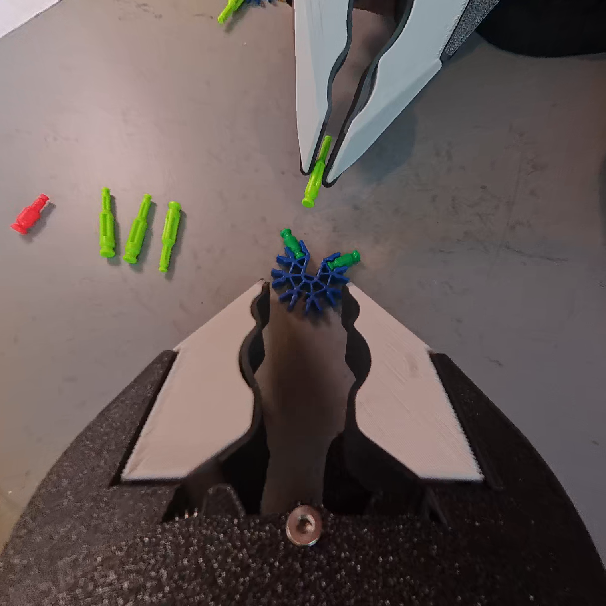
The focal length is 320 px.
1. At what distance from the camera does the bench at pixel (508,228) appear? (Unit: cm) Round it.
18 cm
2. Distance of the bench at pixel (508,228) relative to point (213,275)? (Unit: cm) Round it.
16 cm
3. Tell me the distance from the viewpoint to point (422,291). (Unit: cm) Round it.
16 cm
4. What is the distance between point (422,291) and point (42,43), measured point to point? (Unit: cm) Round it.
26 cm
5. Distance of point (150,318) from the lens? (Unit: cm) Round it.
15 cm
